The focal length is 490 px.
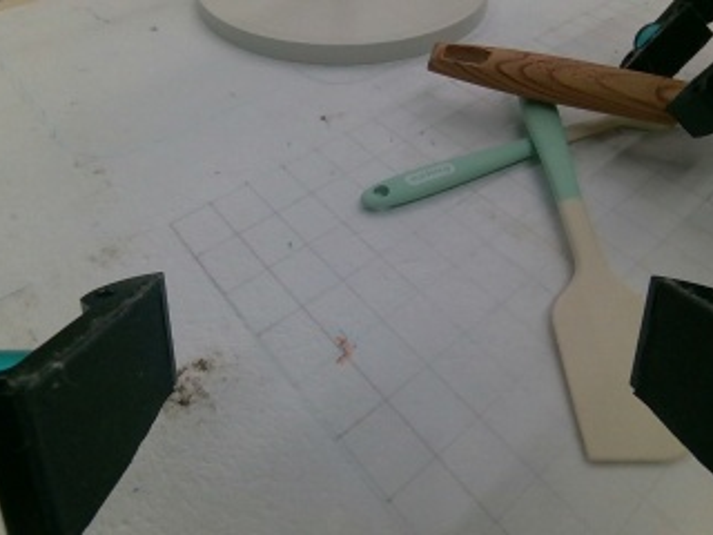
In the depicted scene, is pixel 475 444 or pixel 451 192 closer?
pixel 475 444

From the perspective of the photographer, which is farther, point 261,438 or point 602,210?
point 602,210

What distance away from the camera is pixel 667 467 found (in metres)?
0.15

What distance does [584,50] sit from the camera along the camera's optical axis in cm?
30.3

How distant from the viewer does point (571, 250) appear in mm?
194

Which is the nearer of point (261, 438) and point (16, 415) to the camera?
point (16, 415)

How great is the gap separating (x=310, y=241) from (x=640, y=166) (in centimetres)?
16.5

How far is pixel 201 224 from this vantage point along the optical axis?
0.21m

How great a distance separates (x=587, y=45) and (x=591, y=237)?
0.18m

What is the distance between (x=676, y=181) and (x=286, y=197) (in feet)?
0.60

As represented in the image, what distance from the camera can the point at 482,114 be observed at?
0.26 m

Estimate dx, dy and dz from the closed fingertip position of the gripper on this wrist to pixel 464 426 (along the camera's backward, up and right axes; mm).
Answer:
(-42, -44, 26)

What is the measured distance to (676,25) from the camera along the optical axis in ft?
0.74

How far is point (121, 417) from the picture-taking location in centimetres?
7.4

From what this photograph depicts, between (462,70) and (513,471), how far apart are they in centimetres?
18.5

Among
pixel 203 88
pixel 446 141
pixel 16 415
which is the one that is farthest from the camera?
pixel 203 88

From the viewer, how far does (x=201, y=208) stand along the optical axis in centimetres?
21.5

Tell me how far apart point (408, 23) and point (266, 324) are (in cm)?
22.0

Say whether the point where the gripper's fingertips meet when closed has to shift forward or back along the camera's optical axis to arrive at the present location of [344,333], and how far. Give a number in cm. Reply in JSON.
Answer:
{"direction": "forward", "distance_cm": 6.3}

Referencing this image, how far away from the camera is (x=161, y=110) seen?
261mm

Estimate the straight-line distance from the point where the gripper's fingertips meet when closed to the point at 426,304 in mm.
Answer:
73

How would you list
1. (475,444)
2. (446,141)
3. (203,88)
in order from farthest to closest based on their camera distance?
(203,88) → (446,141) → (475,444)

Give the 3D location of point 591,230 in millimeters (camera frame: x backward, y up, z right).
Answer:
(-197, 15, 96)

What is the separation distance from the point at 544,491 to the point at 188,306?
0.14m

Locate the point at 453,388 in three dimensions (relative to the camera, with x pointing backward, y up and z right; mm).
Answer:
(-163, -41, 33)

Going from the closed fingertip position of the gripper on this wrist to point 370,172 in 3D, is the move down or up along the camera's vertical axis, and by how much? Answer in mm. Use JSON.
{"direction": "up", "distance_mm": 52}

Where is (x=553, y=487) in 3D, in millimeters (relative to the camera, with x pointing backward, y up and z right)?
(-144, -66, 59)
